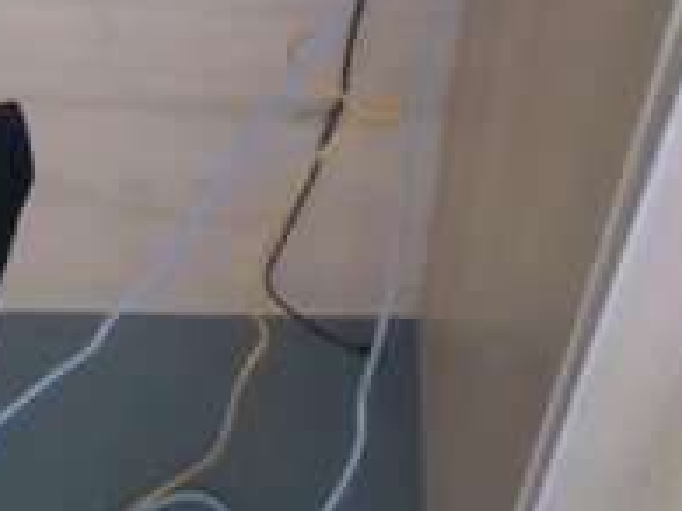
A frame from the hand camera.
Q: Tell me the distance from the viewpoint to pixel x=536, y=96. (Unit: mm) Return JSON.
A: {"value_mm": 661}
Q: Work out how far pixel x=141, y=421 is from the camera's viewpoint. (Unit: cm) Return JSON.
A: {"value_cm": 130.1}
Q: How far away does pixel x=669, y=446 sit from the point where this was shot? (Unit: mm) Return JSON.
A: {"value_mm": 543}
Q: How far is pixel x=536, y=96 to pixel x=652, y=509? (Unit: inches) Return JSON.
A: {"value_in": 9.3}
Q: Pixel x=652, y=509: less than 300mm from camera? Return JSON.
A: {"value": false}
